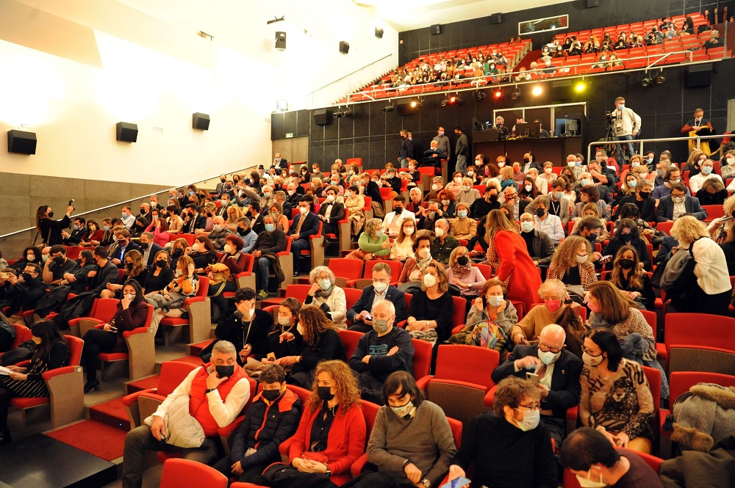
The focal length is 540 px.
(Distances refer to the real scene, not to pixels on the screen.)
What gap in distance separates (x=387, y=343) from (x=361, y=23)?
15957 mm

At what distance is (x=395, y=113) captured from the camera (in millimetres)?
13203

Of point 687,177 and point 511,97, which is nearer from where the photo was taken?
point 687,177

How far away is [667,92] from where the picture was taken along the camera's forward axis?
10562 millimetres

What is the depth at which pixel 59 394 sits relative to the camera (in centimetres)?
399

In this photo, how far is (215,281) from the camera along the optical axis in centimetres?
561

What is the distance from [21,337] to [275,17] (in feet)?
38.0

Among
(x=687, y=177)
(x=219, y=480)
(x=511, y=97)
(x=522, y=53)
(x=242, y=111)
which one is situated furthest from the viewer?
(x=522, y=53)

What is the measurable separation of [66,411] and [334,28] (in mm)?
14308

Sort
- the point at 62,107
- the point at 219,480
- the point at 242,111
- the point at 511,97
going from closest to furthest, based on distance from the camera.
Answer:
1. the point at 219,480
2. the point at 62,107
3. the point at 511,97
4. the point at 242,111

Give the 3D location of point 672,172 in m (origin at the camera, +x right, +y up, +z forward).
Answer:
(3.45, 0.82, 6.10)

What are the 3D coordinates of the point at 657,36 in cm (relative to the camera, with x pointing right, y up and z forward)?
(666, 478, 1237)

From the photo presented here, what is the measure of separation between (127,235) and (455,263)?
4.70 m

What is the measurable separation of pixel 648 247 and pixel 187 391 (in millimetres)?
4121

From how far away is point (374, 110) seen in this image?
530 inches

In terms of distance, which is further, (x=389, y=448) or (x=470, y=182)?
(x=470, y=182)

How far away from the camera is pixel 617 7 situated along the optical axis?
16141 mm

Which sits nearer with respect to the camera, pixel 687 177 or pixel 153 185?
pixel 687 177

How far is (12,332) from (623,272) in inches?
202

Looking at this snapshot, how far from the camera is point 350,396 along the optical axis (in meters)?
2.79

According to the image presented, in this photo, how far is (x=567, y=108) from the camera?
1129cm

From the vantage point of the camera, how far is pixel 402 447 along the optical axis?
8.35ft

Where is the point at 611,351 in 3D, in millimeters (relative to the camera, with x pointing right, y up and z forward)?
(1169, -517, 2574)
